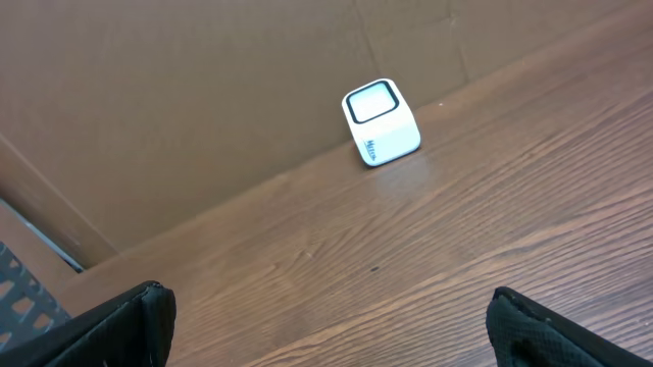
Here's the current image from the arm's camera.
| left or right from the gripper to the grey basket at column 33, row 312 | left |
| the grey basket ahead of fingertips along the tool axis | 12.3 cm |
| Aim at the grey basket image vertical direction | down |
